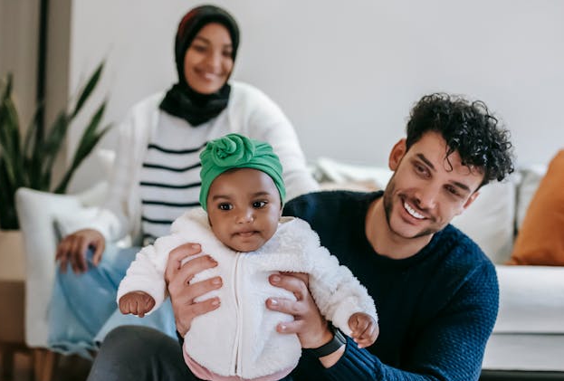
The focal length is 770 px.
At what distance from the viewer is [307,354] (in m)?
1.51

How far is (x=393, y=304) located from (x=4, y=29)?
11.0 ft

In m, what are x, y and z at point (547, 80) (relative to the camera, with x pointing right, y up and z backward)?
(1.22, 0.51, -3.56)

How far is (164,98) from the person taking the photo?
2.57 metres

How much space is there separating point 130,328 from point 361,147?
7.35 ft

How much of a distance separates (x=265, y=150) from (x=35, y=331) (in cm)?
157

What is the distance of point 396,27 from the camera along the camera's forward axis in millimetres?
3575

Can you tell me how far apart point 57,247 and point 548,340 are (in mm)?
1590

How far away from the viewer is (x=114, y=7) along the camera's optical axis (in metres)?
3.61

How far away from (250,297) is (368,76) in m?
2.53

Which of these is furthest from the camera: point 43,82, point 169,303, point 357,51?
point 43,82

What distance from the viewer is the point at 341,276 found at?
1.25m

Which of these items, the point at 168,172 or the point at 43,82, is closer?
the point at 168,172

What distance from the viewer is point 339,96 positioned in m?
3.60

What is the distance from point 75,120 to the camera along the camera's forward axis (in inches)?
143

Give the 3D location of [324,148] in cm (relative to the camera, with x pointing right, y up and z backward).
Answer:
(20, 19, -361)

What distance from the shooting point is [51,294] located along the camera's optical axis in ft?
8.30

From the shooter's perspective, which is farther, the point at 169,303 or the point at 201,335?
the point at 169,303

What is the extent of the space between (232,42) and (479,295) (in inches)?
52.5

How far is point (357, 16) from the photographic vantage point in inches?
141

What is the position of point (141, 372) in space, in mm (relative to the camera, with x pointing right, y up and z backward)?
(-257, -334, -1423)

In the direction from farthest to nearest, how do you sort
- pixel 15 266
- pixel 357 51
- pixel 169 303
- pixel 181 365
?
pixel 357 51
pixel 15 266
pixel 169 303
pixel 181 365

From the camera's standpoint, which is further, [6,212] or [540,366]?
[6,212]
